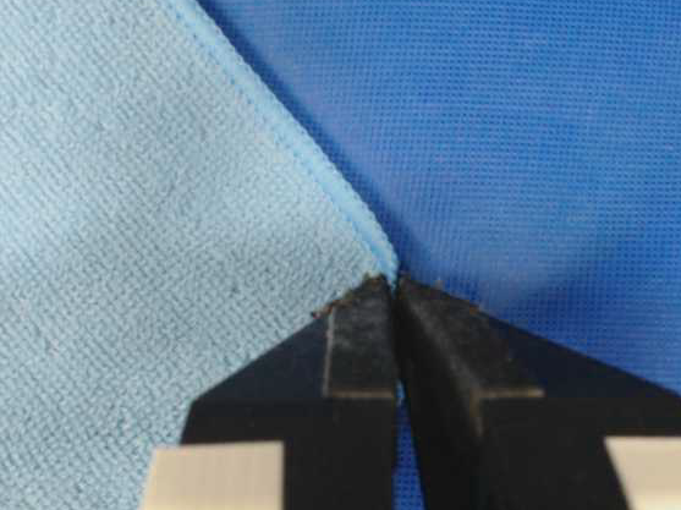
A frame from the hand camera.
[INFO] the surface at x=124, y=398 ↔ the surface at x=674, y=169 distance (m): 0.119
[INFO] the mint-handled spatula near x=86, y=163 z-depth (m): Mint-handled spatula not visible
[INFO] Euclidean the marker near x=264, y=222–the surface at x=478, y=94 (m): Not in the image
